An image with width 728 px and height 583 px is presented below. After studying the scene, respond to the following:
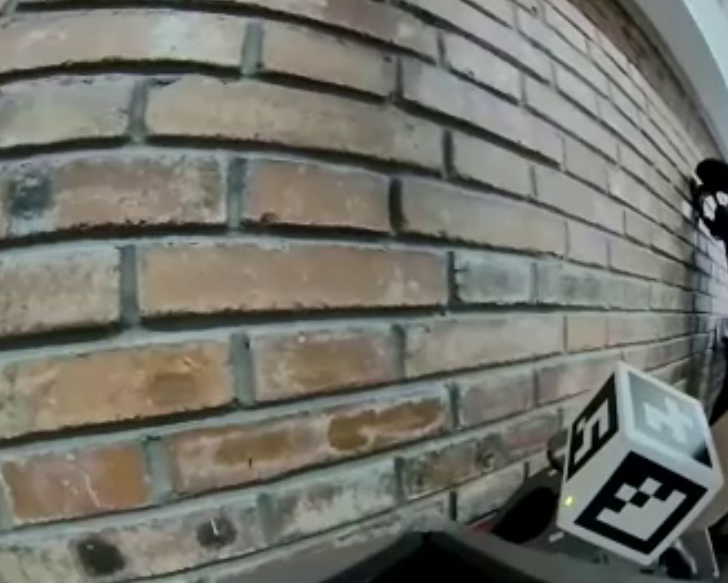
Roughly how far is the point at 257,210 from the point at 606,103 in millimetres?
575

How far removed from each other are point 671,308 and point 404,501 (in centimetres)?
71.7

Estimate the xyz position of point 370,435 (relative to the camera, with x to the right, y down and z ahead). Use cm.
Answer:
(0.4, 11.5, 25.4)

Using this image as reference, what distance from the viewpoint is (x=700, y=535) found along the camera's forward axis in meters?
0.114

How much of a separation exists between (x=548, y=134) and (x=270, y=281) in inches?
14.61

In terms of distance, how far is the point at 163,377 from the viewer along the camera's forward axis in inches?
7.80

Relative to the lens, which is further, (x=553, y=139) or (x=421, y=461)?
(x=553, y=139)

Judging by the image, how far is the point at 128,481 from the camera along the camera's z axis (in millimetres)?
179

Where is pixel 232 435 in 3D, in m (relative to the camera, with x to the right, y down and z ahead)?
(-0.093, 0.094, 0.212)

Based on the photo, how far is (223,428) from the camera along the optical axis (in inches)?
8.26

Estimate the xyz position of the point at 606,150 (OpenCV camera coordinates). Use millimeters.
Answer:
(361, -240, 442)

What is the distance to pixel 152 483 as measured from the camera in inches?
7.29

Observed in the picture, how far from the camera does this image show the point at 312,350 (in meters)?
0.241

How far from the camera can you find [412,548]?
83mm

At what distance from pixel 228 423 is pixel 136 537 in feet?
0.354

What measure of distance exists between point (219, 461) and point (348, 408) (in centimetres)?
10.2

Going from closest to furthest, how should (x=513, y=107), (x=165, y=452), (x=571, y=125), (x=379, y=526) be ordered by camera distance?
(x=165, y=452)
(x=379, y=526)
(x=513, y=107)
(x=571, y=125)

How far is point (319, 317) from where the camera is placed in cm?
24.5

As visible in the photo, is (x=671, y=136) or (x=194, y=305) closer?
(x=194, y=305)

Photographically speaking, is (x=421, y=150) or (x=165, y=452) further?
(x=421, y=150)

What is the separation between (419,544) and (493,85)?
416 millimetres

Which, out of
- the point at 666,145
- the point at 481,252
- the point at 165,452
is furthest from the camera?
the point at 666,145

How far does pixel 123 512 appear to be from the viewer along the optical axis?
173mm
